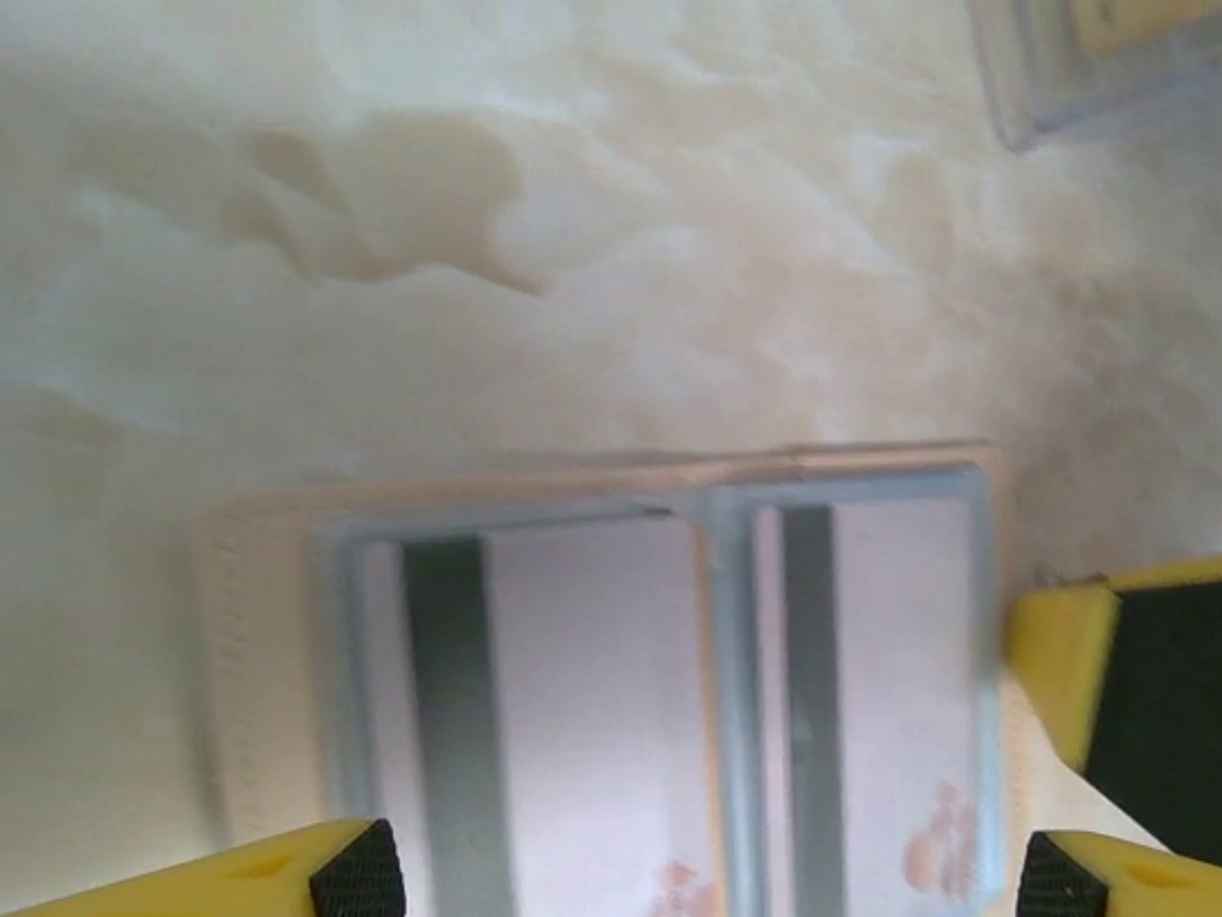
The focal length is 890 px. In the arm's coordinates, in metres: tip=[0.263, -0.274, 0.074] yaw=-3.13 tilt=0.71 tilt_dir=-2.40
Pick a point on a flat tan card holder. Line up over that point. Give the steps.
Flat tan card holder: at (252, 675)
Going straight down, the gripper lands at: (529, 763)
Offset right in the picture: about -0.039 m
Offset up in the picture: about 0.015 m
Picture right, in the arm's axes = (cos(yaw), sin(yaw)) = (cos(-3.13), sin(-3.13)) = (-1.000, -0.012)
Picture up, in the arm's axes = (-sin(yaw), cos(yaw)) = (0.012, -1.000)
Move = offset right * picture right + offset up * picture up = -0.039 * (-1.000, -0.012) + 0.015 * (0.012, -1.000) = (0.039, -0.015) m
New position = tip + move = (0.263, -0.274) + (0.039, -0.015) = (0.302, -0.289) m
Distance to move = sqrt(0.039^2 + (-0.015)^2) = 0.042 m
Lined up before the move (within 0.02 m)? 0.042 >= 0.02, so no
